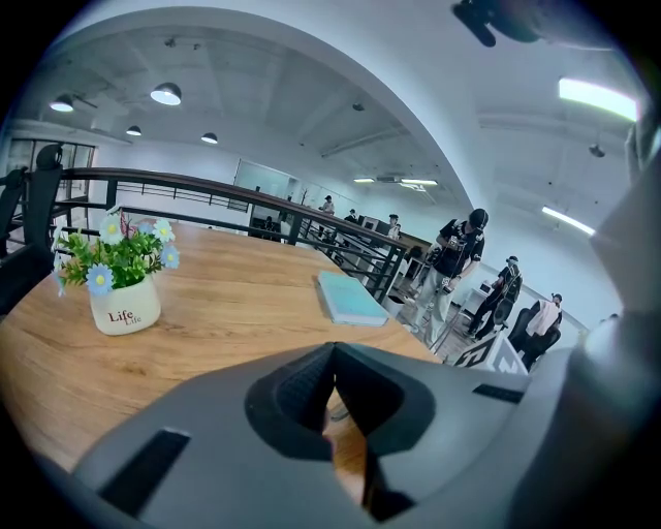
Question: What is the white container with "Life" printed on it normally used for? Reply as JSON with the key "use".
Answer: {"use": "holding a plant or flowers"}

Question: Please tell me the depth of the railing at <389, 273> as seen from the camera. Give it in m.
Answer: About 1.75 meters.

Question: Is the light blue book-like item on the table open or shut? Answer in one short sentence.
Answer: The light blue item is shut.

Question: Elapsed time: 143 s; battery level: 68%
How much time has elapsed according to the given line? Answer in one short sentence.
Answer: The elapsed time is 143 s.

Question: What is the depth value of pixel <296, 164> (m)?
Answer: About 4.86 meters.

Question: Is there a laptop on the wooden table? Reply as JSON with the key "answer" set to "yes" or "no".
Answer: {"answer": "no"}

